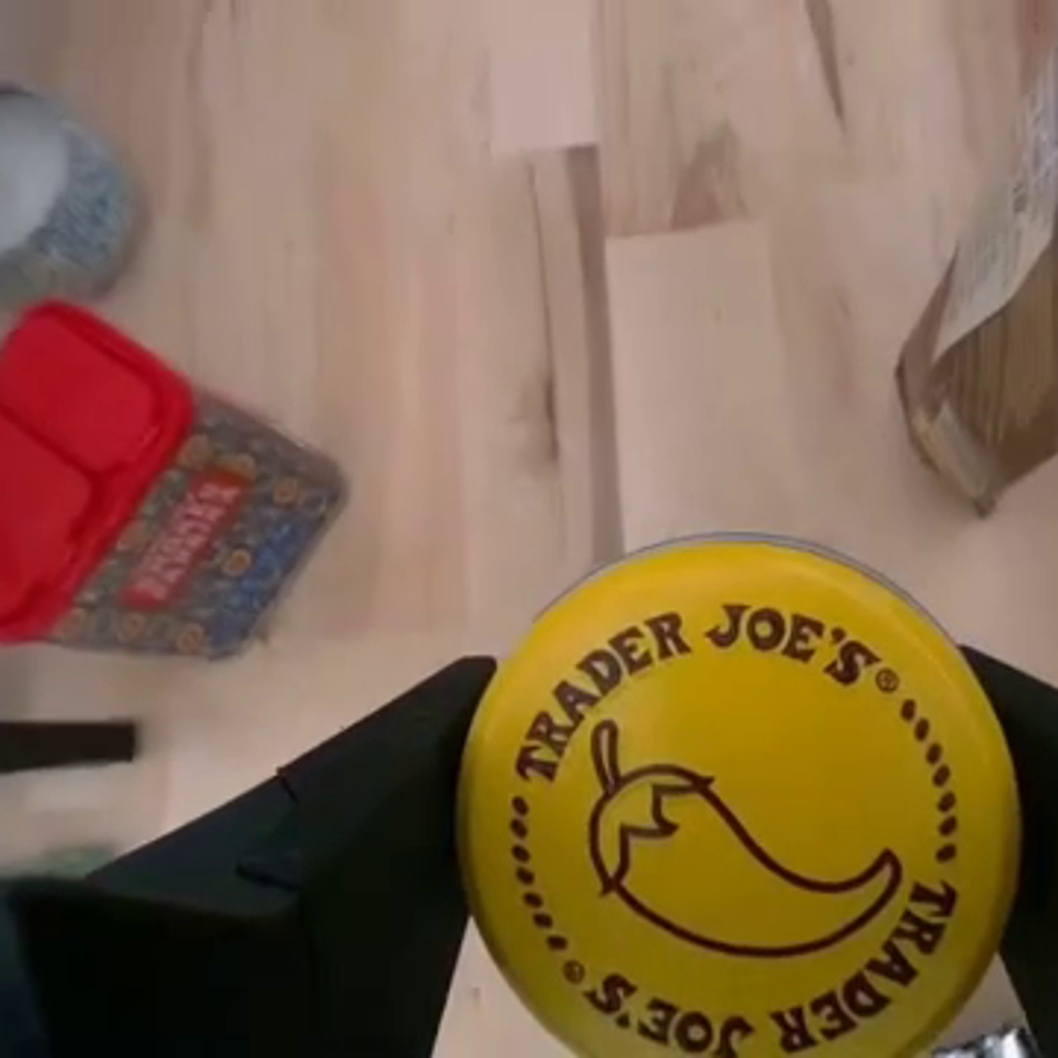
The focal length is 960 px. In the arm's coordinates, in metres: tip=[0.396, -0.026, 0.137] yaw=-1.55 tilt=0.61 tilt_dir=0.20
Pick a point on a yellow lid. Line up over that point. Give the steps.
Yellow lid: pixel (736, 794)
Spot straight below the gripper: (722, 705)
Gap right in the image ≈ 0.003 m
Gap up in the image ≈ -0.009 m
Image right, in the arm's axes = (cos(yaw), sin(yaw)) = (cos(-1.55), sin(-1.55)) = (0.021, -1.000)
Image up, in the arm's axes = (-sin(yaw), cos(yaw)) = (1.000, 0.021)
Move = gap right · image right + gap up · image up = 0.003 · (0.021, -1.000) + (-0.009) · (1.000, 0.021) = (-0.009, -0.003) m
Target = tip + move = (0.396, -0.026) + (-0.009, -0.003) = (0.387, -0.029) m
Length of the move = √((-0.009)² + (-0.003)²) = 0.009 m
Lined up already (within 0.02 m)? 0.009 < 0.02, so yes
